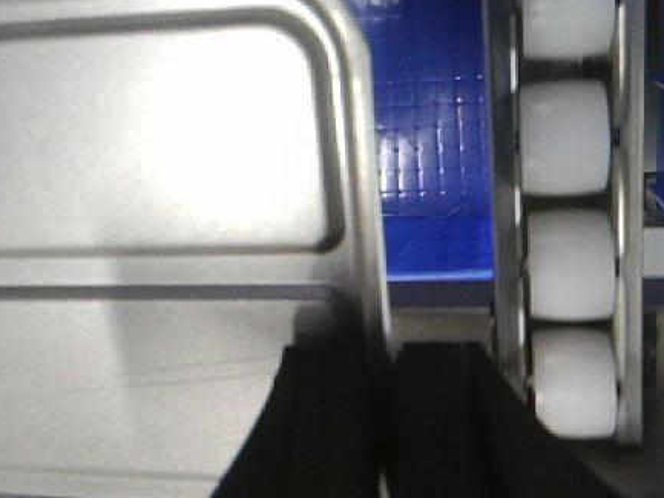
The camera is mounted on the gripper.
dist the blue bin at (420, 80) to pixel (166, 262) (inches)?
Around 21.3 in, point to point.
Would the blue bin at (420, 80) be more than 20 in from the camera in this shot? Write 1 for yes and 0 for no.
1
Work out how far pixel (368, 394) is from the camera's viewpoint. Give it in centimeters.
Close to 10.3 cm.
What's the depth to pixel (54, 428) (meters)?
The camera is 0.146 m from pixel (54, 428).
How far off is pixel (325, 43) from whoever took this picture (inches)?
I'd say 4.5 in.
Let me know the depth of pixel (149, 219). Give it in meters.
Looks like 0.126 m.
